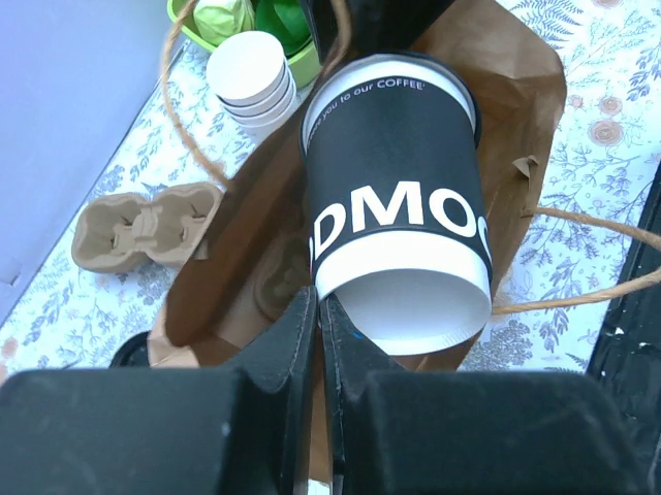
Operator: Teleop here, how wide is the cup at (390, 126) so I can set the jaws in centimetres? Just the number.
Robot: 6.5
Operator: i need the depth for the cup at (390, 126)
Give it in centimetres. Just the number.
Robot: 15.2
